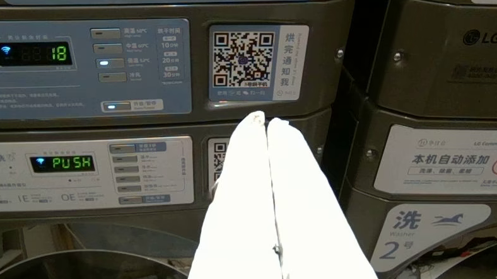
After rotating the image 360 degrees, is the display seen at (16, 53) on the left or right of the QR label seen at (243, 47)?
left

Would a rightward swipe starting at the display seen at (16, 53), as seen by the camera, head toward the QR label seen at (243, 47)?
yes

